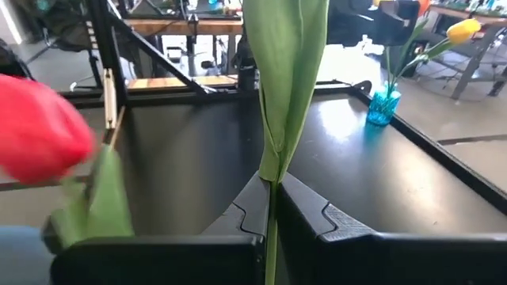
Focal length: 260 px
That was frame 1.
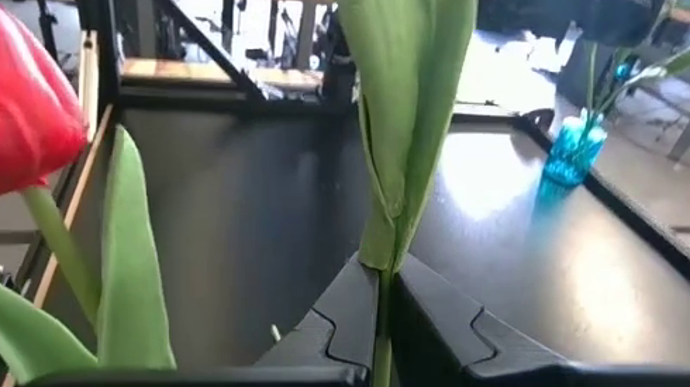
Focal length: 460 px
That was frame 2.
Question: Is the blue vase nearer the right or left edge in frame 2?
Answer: right

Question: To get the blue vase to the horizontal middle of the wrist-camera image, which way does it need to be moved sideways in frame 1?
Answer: left

